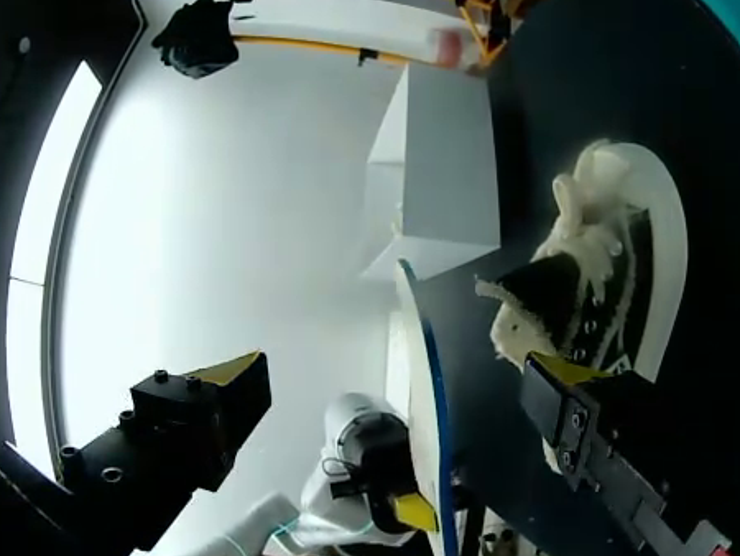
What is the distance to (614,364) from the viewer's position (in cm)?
17.5

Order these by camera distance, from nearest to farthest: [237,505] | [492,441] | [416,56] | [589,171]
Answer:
[589,171] < [492,441] < [237,505] < [416,56]

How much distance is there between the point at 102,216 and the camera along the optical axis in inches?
57.27

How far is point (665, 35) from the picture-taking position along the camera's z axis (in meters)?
0.147

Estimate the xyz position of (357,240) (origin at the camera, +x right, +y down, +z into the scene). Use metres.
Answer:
(-0.060, -0.178, 1.668)

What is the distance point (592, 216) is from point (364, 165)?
1597 mm

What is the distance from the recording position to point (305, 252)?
5.331 feet

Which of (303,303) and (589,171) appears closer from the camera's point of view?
(589,171)

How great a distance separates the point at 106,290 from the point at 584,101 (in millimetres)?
1998

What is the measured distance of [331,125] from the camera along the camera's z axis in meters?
1.673

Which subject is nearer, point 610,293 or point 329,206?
point 610,293

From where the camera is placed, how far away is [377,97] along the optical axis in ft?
5.634

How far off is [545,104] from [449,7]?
1995mm

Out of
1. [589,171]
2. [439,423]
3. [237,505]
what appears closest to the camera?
[439,423]

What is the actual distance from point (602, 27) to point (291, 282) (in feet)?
5.038

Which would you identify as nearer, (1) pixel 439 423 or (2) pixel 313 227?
(1) pixel 439 423

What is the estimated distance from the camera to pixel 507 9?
1491 millimetres

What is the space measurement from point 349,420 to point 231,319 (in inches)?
51.36

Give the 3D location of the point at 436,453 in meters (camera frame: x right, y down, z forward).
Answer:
(0.035, 0.100, 0.176)

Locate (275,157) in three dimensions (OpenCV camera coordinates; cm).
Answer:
(-48.4, -59.3, 162.3)

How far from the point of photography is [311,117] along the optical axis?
1.659 metres

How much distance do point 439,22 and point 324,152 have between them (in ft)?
3.849

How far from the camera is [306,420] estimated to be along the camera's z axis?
157.6cm
